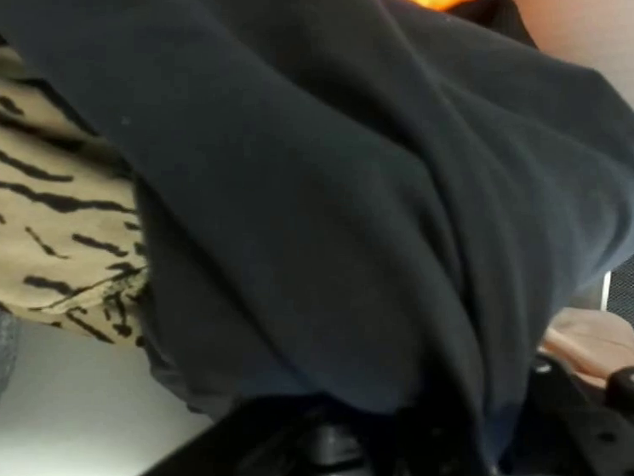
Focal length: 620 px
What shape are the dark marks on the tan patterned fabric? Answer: Short, irregular wavy streaks
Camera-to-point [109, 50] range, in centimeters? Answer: ~11 cm
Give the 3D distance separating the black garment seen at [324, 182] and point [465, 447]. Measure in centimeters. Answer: ~5 cm
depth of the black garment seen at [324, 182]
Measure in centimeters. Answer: ~10 cm
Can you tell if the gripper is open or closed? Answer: Not clearly; the dark cloth hides much of it
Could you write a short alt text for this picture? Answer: A bunched-up dark cloth fills most of the view, with a tan fabric with black streaks to its left.
